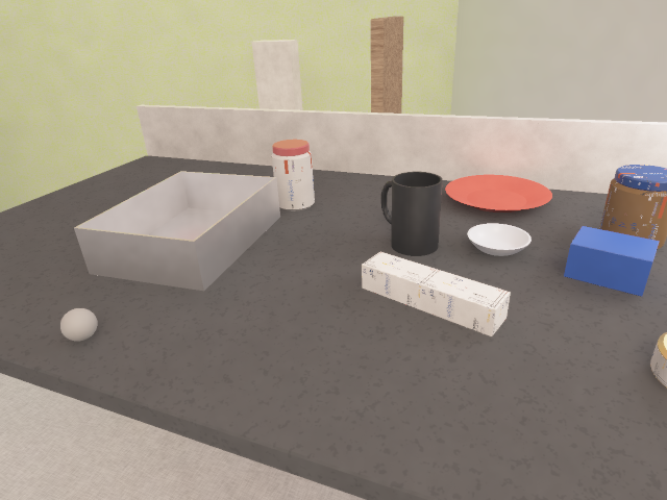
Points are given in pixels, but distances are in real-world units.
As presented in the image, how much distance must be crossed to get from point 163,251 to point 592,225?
684 millimetres

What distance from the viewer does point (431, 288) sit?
0.56 meters

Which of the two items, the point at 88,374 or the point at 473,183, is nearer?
the point at 88,374

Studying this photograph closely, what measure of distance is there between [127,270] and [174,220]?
0.21 meters

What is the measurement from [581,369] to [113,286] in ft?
2.00

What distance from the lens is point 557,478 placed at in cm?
37.1

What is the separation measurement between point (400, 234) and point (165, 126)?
2.772 ft

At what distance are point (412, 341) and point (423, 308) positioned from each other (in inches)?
2.42

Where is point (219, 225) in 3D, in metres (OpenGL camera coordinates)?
(-0.164, 0.035, -0.668)

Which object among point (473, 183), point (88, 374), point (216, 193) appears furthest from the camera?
point (473, 183)

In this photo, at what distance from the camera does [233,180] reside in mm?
863

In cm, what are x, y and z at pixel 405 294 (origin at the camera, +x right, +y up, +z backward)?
(9.2, -5.6, -58.9)

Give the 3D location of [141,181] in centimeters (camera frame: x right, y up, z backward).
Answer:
(-45.4, 16.1, -109.7)

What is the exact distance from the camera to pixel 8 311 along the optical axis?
0.62 meters

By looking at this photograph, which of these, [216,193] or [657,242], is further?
[216,193]

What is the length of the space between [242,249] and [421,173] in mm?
307

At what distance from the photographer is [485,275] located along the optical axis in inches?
25.64

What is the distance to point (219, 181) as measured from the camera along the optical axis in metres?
0.87

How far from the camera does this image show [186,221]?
2.837 feet

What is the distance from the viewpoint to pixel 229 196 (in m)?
0.88

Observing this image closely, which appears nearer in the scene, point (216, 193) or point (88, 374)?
point (88, 374)

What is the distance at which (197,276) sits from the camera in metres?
0.64

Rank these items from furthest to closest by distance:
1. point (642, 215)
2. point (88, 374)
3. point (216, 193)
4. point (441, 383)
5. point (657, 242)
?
point (216, 193) → point (642, 215) → point (657, 242) → point (88, 374) → point (441, 383)
